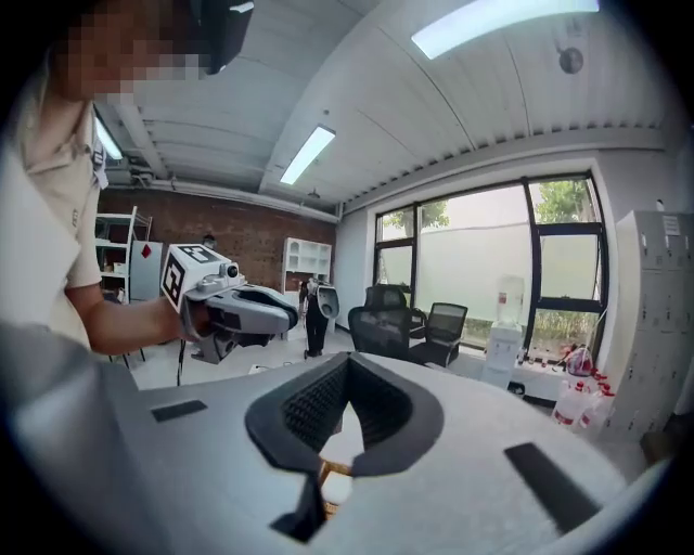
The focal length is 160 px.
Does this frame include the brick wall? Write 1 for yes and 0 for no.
1

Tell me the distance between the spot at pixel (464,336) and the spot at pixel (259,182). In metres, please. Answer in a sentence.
The direct distance between the spot at pixel (464,336) and the spot at pixel (259,182) works out to 4.33 m.

